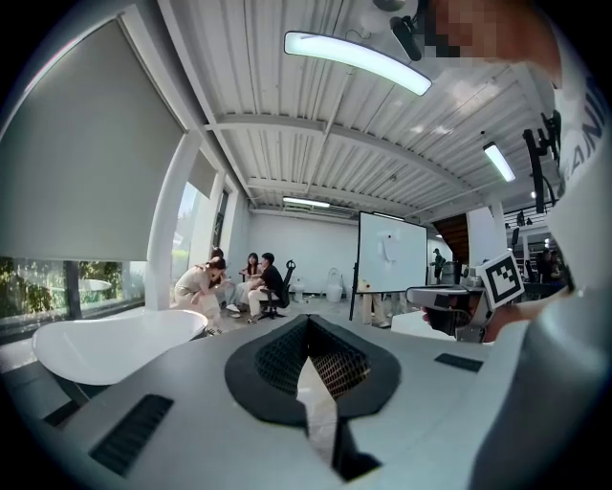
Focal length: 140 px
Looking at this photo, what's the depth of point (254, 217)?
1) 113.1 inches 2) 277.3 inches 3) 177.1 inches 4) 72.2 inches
3)

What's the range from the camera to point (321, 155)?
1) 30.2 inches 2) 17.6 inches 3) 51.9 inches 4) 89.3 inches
4)

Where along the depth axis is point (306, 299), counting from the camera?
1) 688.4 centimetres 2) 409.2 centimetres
2)

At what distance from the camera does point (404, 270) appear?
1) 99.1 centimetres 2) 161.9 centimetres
2)

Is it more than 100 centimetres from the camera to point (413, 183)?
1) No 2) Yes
2)

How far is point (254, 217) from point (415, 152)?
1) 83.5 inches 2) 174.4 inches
2)

